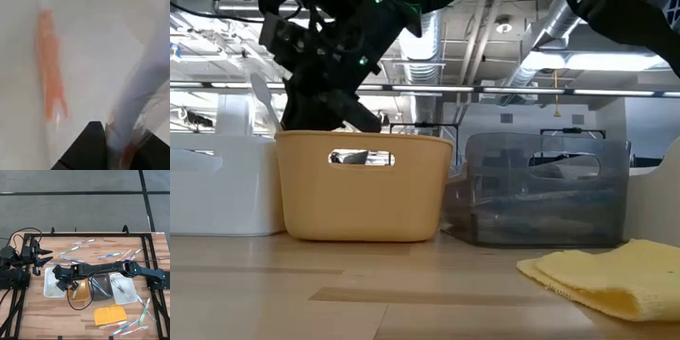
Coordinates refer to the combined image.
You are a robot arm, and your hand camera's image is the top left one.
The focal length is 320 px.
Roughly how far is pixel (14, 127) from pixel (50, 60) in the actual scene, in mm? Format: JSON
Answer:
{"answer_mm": 43}
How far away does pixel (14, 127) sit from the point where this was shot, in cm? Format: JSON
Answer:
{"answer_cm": 17.7}
